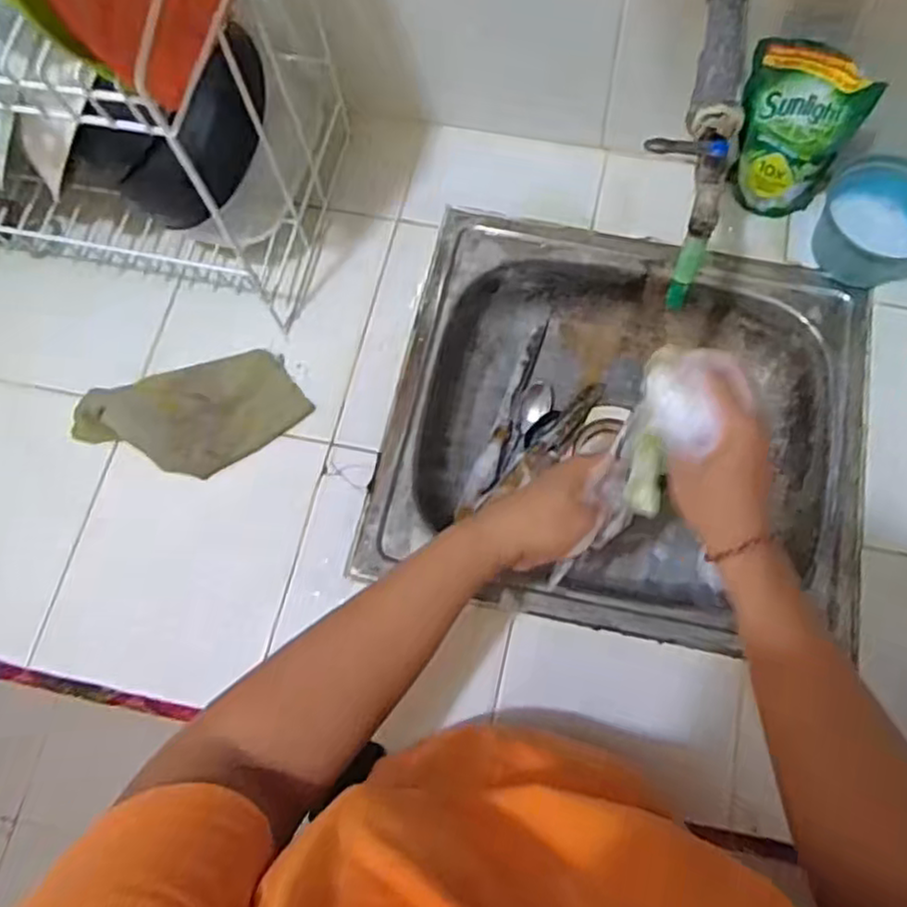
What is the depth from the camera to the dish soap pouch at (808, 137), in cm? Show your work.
Edge pixels: (841, 50), (739, 204)
Real size across the view: about 16.7 cm
Apparent size = sqrt((841 - 739)^2 + (204 - 50)^2) = 185 px
Focal length: about 690 px
Depth = focal length * real size / apparent size = 690 * 16.7 / 185 = 62.3 cm
